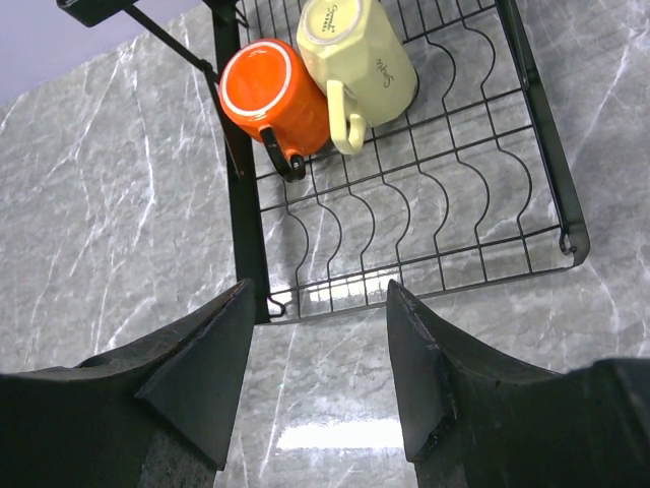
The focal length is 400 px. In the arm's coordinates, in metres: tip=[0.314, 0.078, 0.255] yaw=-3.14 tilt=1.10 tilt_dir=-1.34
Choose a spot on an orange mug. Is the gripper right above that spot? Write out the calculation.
Orange mug: at (272, 93)
Going straight down, the gripper lands at: (434, 304)
Offset right in the picture ≈ -0.109 m
Offset up in the picture ≈ 0.175 m
Picture right, in the arm's axes = (cos(yaw), sin(yaw)) = (cos(-3.14), sin(-3.14)) = (-1.000, -0.002)
Picture up, in the arm's axes = (-sin(yaw), cos(yaw)) = (0.002, -1.000)
Move = offset right × picture right + offset up × picture up = -0.109 × (-1.000, -0.002) + 0.175 × (0.002, -1.000) = (0.109, -0.175) m
Target = tip + move = (0.314, 0.078) + (0.109, -0.175) = (0.423, -0.097) m
Distance to move = √(0.109² + (-0.175)²) = 0.206 m
Lined up (within 0.02 m)? 0.206 ≥ 0.02, so no
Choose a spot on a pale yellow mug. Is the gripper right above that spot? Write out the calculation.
Pale yellow mug: at (359, 57)
Going straight down, the gripper lands at: (434, 304)
Offset right in the picture ≈ -0.028 m
Offset up in the picture ≈ 0.183 m
Picture right, in the arm's axes = (cos(yaw), sin(yaw)) = (cos(-3.14), sin(-3.14)) = (-1.000, -0.002)
Picture up, in the arm's axes = (-sin(yaw), cos(yaw)) = (0.002, -1.000)
Move = offset right × picture right + offset up × picture up = -0.028 × (-1.000, -0.002) + 0.183 × (0.002, -1.000) = (0.028, -0.183) m
Target = tip + move = (0.314, 0.078) + (0.028, -0.183) = (0.342, -0.105) m
Distance to move = √(0.028² + (-0.183)²) = 0.185 m
Lined up (within 0.02 m)? 0.185 ≥ 0.02, so no
